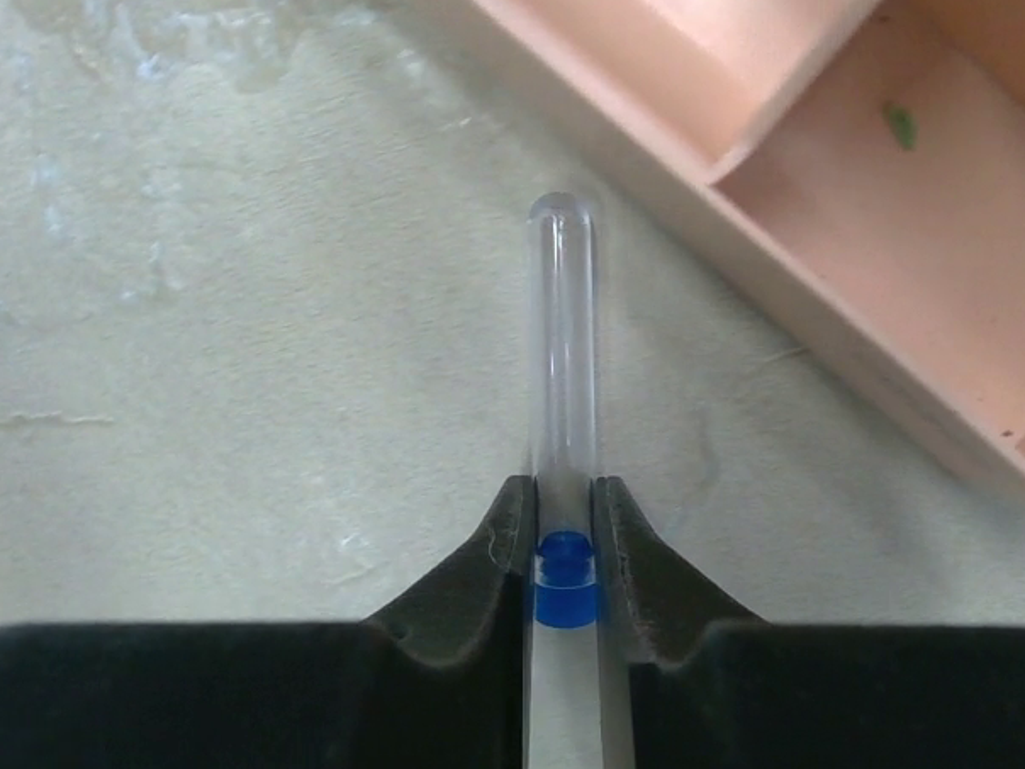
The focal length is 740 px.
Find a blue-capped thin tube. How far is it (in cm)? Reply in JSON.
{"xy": [562, 224], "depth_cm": 14.7}
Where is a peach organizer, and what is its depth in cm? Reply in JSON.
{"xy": [966, 172], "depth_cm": 14.1}
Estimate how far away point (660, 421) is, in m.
0.15
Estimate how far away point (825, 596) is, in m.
0.15
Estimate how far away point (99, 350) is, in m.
0.15
